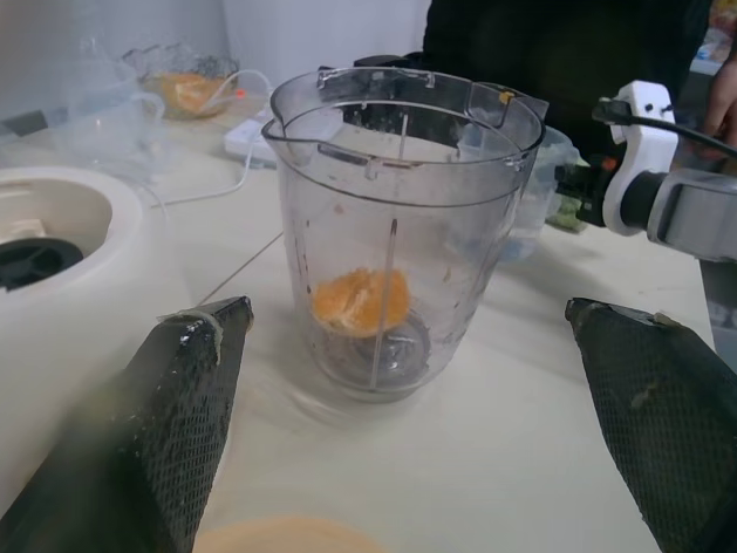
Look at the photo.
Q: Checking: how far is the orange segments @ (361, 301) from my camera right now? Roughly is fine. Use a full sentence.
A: Along the camera's viewing axis, the orange segments @ (361, 301) is 0.22 meters out.
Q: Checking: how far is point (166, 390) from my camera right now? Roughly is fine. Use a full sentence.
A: Along the camera's viewing axis, point (166, 390) is 0.06 meters out.
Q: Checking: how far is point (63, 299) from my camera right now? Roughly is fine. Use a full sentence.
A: Along the camera's viewing axis, point (63, 299) is 0.14 meters out.
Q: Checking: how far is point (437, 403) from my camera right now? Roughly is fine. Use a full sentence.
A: Along the camera's viewing axis, point (437, 403) is 0.30 meters out.
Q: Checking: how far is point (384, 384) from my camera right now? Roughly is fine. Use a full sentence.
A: Along the camera's viewing axis, point (384, 384) is 0.27 meters out.
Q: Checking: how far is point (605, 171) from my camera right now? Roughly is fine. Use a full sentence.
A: Along the camera's viewing axis, point (605, 171) is 0.36 meters out.
